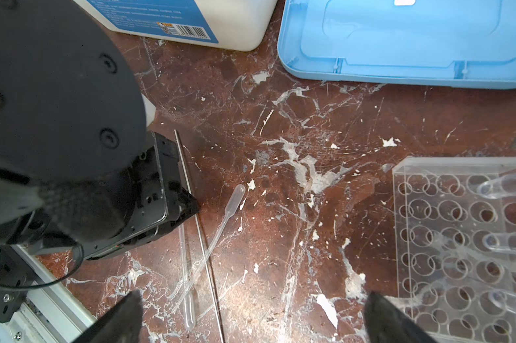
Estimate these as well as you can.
[request] If objects are stored in an array ordered by image column, with index 0 at the left, which gets the last index: the blue lid or the pipette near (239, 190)?
[reply] the blue lid
[request] If a spotlight sweeping sideways lit the pipette first and then the blue lid, which way was it moving, left or right?
[reply] right
